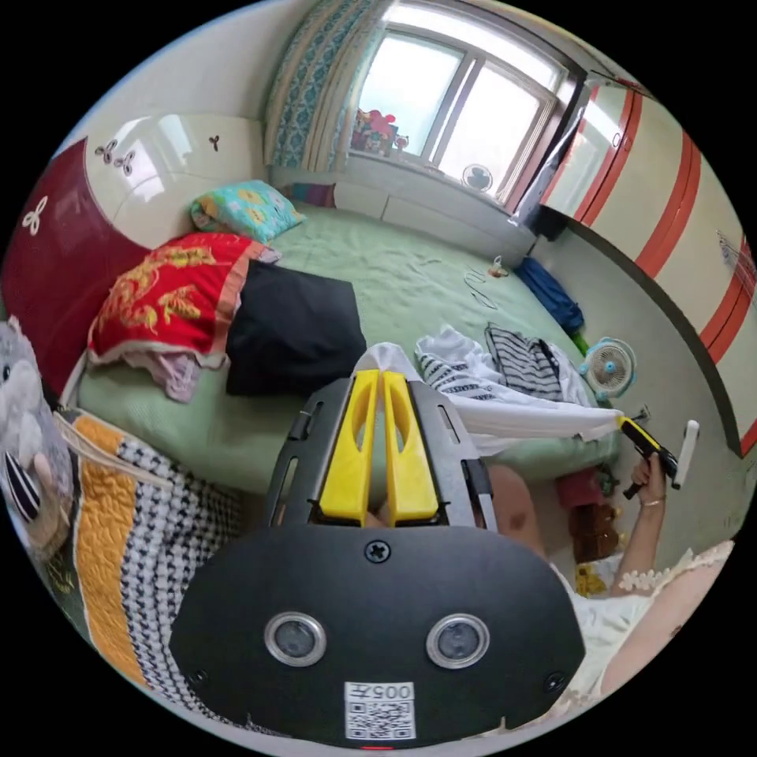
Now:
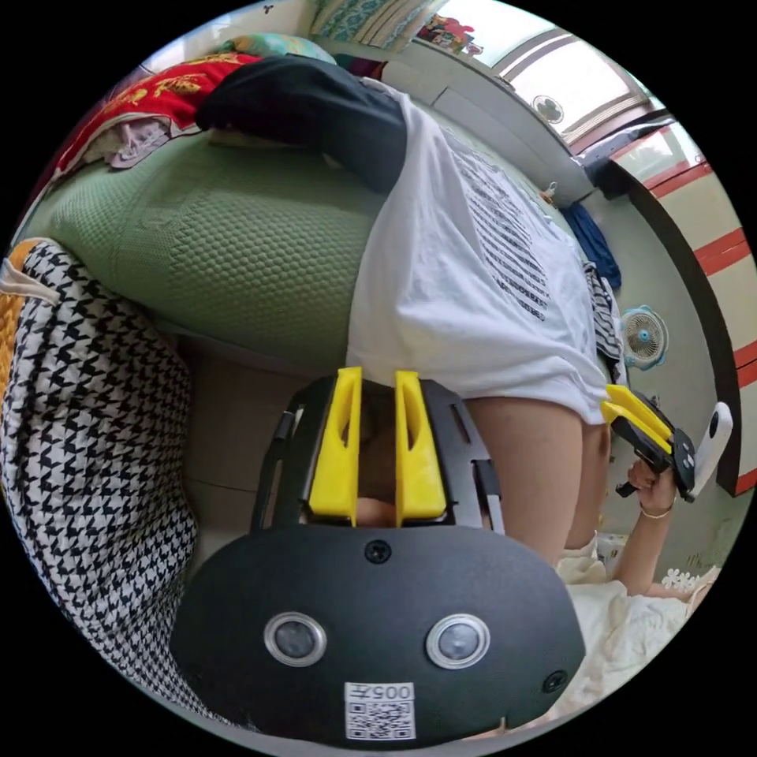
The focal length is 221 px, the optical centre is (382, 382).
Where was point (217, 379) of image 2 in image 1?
[260, 503]
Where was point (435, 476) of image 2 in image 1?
moved
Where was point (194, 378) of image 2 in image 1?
[243, 503]
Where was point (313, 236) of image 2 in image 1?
hidden
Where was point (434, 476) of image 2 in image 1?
moved
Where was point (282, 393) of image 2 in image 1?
hidden
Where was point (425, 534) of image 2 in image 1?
on the gripper
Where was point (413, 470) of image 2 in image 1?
moved
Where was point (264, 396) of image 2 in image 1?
hidden
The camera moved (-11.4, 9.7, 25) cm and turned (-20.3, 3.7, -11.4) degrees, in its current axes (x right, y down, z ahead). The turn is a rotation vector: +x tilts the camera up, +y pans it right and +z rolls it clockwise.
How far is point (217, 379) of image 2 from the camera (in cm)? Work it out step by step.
Match in image 1: (260, 503)
Lens distortion: too large to triangulate
Depth ~ 49.4 cm
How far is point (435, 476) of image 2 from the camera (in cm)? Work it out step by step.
Match in image 1: it moved, so can't triangulate
Depth ~ 7.1 cm
